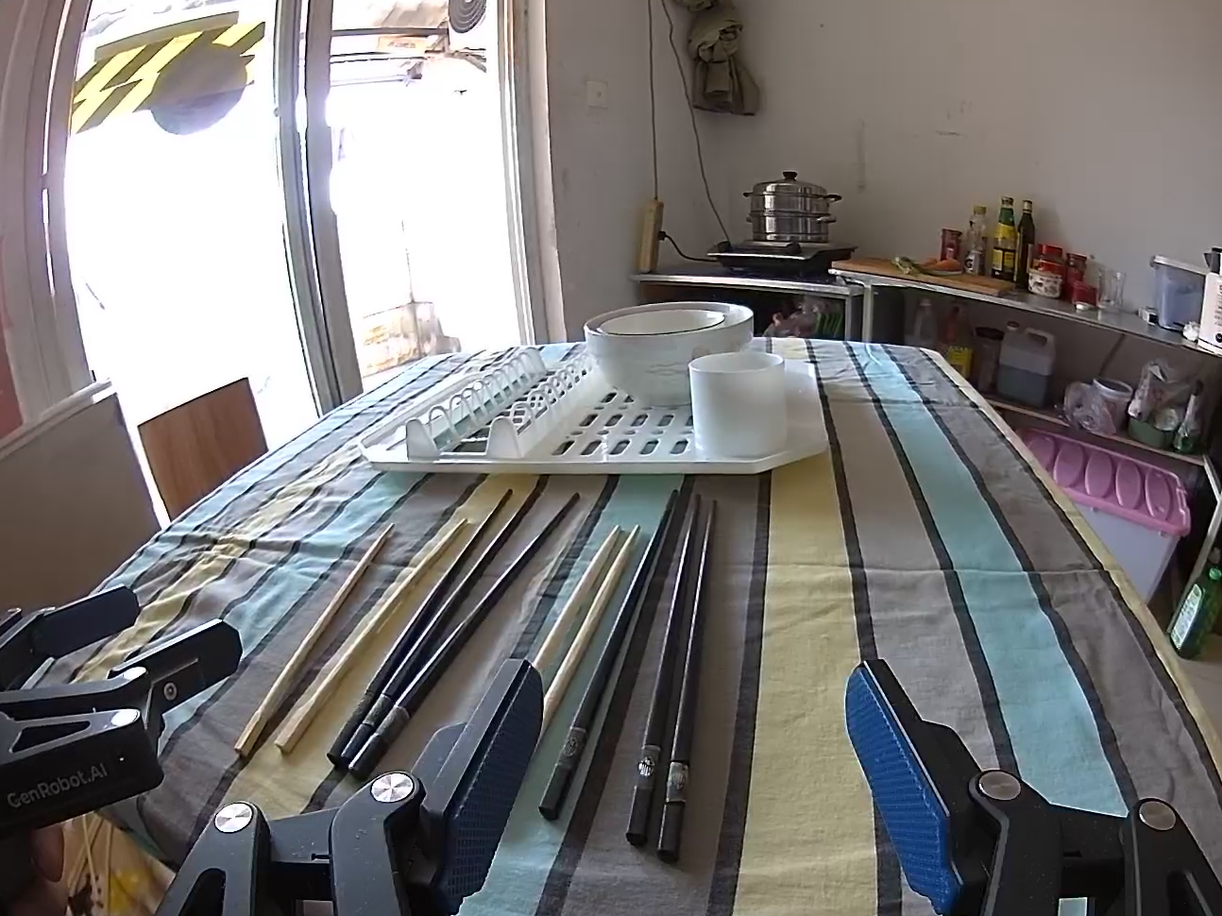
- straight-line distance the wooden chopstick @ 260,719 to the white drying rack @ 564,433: 32.8 cm
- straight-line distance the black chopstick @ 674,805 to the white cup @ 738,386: 27.2 cm
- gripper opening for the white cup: 6.5 cm
